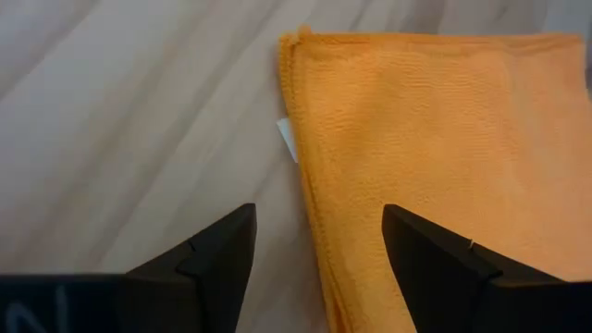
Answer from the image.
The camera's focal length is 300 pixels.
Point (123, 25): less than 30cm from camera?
yes
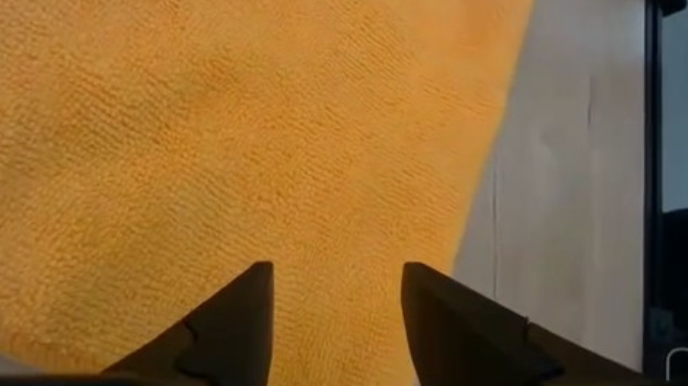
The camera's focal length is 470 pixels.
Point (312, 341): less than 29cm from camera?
yes
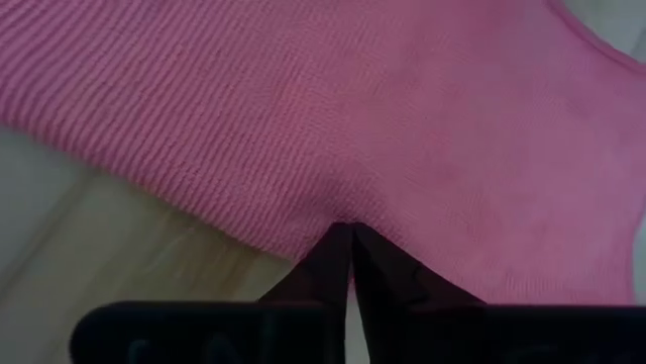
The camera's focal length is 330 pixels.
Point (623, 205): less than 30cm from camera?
yes
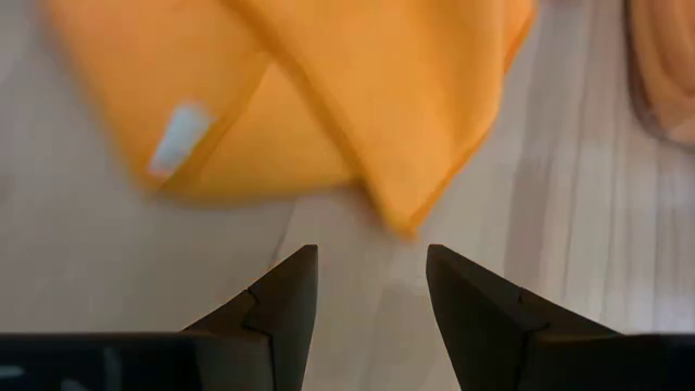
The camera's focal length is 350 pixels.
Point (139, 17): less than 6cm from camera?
no
